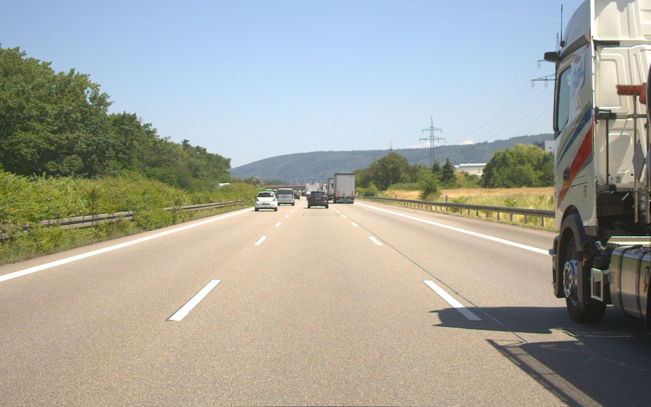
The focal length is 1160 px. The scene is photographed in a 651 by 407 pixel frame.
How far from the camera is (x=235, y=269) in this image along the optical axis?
2211cm

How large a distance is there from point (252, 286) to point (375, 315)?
4.44 metres

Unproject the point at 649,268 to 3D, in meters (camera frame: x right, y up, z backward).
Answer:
(3.15, -0.66, -11.23)

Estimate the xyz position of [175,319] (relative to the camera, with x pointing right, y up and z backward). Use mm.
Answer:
(-1749, -1409, -13703)

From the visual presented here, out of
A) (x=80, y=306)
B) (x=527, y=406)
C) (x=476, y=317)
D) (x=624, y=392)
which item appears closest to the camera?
(x=527, y=406)

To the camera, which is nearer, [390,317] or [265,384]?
[265,384]

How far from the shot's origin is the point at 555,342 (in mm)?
11820

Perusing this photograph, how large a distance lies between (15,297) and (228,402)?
8.86 m

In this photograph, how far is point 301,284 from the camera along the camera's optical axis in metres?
19.1

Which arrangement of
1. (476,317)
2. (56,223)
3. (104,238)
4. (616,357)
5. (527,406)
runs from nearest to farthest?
(527,406) < (616,357) < (476,317) < (56,223) < (104,238)

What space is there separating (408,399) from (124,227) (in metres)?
29.9

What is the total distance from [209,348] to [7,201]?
13859 millimetres

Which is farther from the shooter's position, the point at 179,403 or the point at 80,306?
the point at 80,306

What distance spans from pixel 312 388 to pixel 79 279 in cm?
1139

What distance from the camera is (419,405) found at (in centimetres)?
835

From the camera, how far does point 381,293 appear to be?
56.7 ft

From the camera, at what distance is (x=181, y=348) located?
11.3 metres

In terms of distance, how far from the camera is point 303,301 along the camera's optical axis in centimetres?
1607

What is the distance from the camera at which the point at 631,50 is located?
442 inches

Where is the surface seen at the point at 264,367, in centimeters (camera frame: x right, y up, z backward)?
(-51, -144, -1003)

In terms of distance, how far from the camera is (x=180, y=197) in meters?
54.4

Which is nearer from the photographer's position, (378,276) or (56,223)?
(378,276)

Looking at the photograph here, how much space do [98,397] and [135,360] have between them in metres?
1.91
